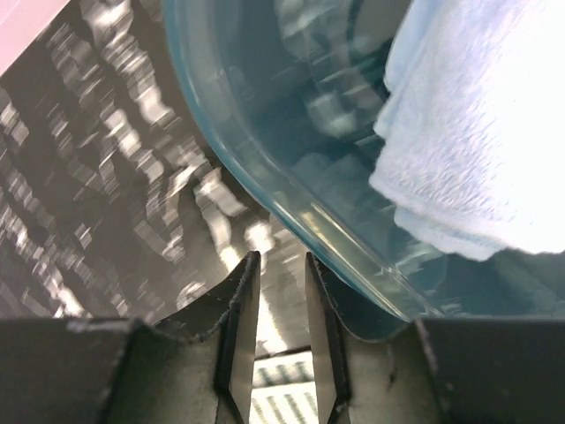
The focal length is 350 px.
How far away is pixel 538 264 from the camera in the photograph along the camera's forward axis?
168mm

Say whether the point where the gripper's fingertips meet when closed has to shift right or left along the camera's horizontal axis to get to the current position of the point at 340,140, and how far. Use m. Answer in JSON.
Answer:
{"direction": "right", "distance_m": 0.030}

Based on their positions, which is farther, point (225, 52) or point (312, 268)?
point (225, 52)

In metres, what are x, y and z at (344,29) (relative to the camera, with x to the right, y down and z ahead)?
(0.028, -0.089, 0.164)

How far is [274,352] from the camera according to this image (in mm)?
251

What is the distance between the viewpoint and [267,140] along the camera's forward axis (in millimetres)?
183

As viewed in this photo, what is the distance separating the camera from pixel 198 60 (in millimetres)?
183

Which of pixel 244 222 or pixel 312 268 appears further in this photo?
pixel 244 222

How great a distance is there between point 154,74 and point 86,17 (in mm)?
58

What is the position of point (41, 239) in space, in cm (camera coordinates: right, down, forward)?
(-21.7, 2.1, 30.4)

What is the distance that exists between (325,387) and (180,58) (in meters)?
0.182

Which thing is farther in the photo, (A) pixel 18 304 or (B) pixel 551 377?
(A) pixel 18 304

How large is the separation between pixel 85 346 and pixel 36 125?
11.63 inches

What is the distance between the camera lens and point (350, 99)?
17.4 cm

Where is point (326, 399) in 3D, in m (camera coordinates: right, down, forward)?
(0.010, 0.044, 0.083)

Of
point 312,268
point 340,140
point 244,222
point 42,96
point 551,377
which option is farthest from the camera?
point 42,96

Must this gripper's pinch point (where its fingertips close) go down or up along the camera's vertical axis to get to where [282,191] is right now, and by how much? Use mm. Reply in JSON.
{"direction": "up", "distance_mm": 32}

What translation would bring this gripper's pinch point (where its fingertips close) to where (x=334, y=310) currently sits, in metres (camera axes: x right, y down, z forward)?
(0.014, 0.004, -0.064)

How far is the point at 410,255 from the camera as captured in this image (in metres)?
0.184

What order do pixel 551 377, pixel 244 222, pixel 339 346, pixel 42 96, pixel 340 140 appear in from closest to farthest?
1. pixel 551 377
2. pixel 339 346
3. pixel 340 140
4. pixel 244 222
5. pixel 42 96

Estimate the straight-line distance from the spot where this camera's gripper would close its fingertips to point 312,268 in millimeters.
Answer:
29

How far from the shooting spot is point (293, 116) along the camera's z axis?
18.2 centimetres

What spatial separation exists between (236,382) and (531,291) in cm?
16.4

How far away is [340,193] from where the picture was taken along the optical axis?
18.2 centimetres

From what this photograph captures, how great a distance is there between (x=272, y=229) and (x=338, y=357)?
157 millimetres

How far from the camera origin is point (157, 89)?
214mm

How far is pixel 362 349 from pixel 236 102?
164 mm
